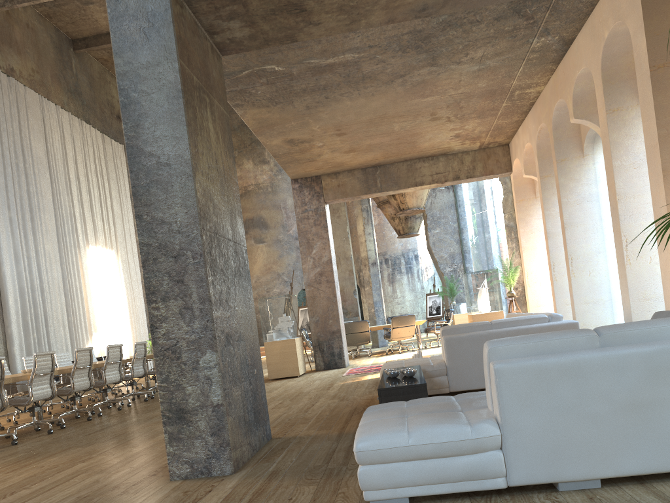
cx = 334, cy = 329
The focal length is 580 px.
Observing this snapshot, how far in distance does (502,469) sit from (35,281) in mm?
15665

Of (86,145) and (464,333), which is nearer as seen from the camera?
(464,333)

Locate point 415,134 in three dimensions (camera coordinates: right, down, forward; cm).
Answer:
(134, -325, 960)

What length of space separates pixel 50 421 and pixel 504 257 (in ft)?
85.1

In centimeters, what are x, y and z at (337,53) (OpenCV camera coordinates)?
(3, -304, 635)

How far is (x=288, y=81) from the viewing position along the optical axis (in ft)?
22.7

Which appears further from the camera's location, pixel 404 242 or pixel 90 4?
pixel 404 242

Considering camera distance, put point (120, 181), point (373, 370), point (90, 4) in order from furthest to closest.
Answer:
point (120, 181), point (90, 4), point (373, 370)

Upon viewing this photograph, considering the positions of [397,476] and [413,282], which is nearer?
[397,476]

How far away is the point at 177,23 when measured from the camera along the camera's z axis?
151 inches

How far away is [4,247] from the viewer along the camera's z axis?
47.5ft

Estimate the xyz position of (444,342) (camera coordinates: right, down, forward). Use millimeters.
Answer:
(1127, 139, 5912)

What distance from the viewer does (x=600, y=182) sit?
1061 inches

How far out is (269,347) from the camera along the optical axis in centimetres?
1066

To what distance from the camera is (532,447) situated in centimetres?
263

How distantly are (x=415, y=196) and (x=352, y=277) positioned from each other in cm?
382

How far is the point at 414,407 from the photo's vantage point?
10.6 feet

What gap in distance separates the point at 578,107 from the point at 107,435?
684 cm

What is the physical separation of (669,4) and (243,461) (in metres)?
5.29

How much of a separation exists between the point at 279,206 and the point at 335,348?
15.3m

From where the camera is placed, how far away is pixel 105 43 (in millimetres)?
19321

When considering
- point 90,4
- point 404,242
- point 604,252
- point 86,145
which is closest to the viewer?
point 604,252

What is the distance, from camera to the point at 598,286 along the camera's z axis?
8.11 meters
